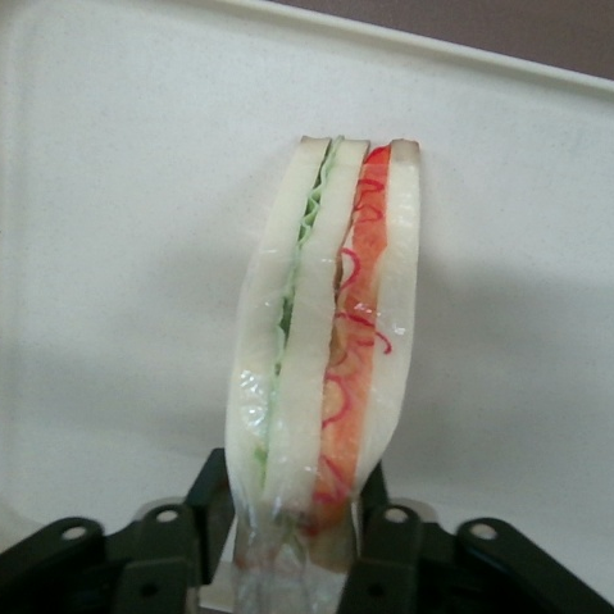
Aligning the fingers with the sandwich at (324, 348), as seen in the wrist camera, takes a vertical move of 4.7 centimetres up.
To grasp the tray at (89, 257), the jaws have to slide left.
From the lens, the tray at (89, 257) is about 20.9 centimetres away.
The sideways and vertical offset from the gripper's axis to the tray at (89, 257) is 9.1 centimetres left and 6.8 centimetres up.
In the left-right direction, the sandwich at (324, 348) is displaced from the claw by 0.9 centimetres right.
